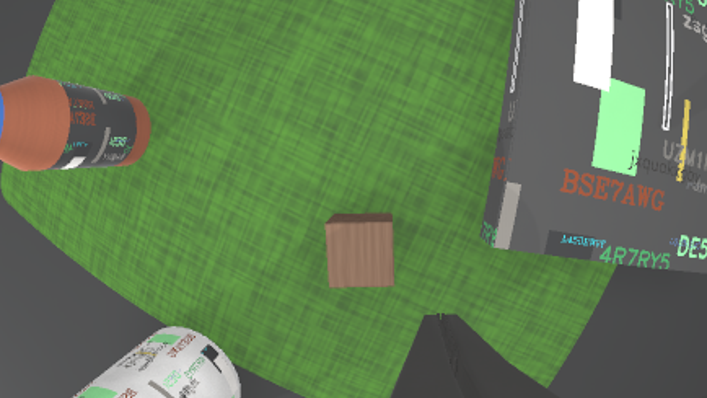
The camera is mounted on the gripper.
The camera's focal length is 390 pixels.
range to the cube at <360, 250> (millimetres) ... 181
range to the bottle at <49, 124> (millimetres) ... 133
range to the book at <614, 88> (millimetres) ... 165
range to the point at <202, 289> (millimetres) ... 225
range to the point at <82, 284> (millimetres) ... 236
